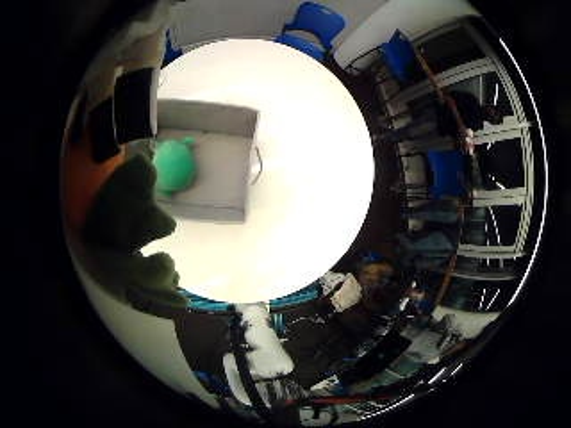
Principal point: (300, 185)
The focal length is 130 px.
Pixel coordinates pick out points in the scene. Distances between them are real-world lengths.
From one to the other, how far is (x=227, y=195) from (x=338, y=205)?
393 millimetres

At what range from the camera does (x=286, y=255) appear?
0.412m

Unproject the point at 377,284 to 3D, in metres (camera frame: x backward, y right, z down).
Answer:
(-1.132, 0.860, 1.185)

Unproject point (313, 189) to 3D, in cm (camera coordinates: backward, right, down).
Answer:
(-47.0, 3.9, 3.2)

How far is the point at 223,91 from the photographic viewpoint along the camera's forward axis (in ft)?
1.177

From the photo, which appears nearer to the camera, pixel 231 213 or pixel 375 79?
pixel 231 213

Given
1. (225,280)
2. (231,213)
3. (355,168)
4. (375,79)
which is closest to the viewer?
(231,213)

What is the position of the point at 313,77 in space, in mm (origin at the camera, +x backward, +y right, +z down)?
(-504, 50, -466)

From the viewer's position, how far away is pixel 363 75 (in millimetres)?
1971

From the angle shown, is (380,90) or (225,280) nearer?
(225,280)

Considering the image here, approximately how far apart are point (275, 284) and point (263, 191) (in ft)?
1.085

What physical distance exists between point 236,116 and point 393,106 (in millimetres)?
2936

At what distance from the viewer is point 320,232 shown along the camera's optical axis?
0.469 m

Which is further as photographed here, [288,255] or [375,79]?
[375,79]

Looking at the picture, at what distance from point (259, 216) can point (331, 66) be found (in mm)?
2347

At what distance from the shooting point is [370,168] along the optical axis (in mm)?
594

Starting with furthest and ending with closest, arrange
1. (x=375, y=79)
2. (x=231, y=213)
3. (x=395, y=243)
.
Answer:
(x=375, y=79), (x=395, y=243), (x=231, y=213)

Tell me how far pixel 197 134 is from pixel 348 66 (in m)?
2.060

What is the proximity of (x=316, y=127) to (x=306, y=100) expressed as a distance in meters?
0.121

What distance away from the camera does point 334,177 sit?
50.9cm

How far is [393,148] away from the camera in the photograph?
2039mm

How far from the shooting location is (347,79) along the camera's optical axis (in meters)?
1.752

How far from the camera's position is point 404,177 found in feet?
5.880
